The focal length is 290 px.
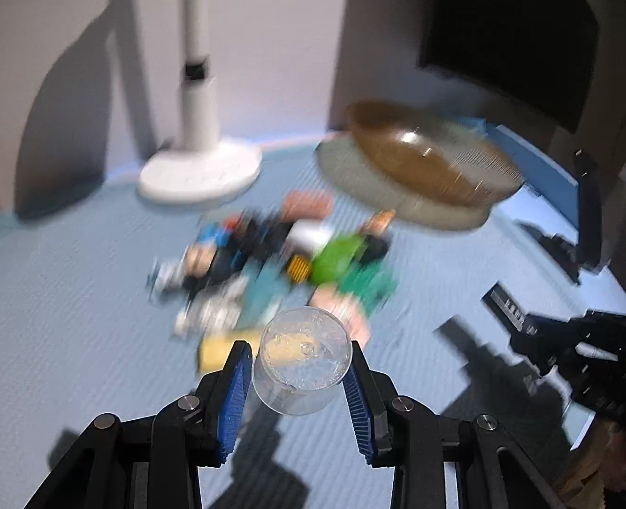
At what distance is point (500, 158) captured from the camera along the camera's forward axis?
1.209 feet

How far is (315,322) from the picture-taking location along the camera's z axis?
0.388 ft

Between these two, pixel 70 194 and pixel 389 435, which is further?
pixel 70 194

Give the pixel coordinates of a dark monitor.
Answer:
(508,41)

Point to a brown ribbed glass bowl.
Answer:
[433,163]

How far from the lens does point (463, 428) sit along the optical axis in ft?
0.21

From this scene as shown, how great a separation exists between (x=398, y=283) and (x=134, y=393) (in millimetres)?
222

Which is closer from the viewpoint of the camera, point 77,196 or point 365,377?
point 365,377

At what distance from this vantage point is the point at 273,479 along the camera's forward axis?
124 millimetres

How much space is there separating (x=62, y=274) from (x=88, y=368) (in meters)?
0.11

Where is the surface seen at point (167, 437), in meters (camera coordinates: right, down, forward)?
(-0.035, 0.045, 0.053)

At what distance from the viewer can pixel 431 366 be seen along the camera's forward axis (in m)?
0.19

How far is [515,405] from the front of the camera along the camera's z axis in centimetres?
16.2

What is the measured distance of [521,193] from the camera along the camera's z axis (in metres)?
0.46

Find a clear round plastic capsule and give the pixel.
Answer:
(303,365)

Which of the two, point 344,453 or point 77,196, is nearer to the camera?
point 344,453

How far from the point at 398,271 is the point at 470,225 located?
151 mm

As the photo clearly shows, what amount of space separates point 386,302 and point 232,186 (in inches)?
7.78

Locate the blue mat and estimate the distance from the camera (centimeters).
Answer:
[63,360], 14.5 centimeters

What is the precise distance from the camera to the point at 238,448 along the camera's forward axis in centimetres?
13.4

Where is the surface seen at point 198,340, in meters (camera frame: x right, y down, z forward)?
(-0.079, 0.059, 0.182)
